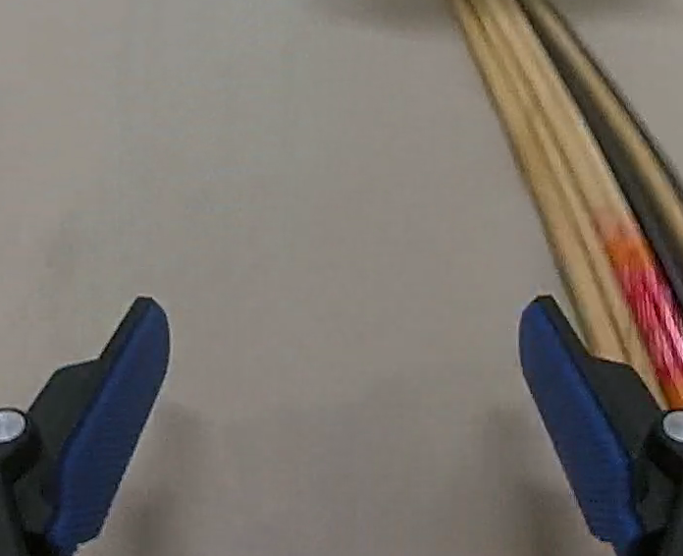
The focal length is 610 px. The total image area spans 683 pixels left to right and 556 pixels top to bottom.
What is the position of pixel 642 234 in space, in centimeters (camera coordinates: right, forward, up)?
(8.6, 15.7, 0.9)

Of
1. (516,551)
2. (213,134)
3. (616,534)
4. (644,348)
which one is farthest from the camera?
(213,134)

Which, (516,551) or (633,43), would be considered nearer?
(516,551)

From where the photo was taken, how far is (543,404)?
10.5 cm

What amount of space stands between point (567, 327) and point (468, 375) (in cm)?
4.0

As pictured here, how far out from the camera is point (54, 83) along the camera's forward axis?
0.209 metres

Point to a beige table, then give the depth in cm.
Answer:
[166, 142], 18.7 cm

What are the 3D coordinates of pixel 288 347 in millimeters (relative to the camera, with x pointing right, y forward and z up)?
(-13, 146, -17)

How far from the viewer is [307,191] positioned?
0.570 ft

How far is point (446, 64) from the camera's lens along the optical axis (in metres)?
0.203

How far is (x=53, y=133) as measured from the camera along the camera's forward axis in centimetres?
19.3

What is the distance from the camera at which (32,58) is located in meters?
0.221

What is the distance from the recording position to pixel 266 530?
0.122 m

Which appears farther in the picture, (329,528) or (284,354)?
(284,354)

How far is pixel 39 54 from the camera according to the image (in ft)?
0.726

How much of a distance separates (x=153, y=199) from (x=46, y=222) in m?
0.036

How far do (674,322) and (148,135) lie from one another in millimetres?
170

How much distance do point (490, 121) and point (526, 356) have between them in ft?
0.319
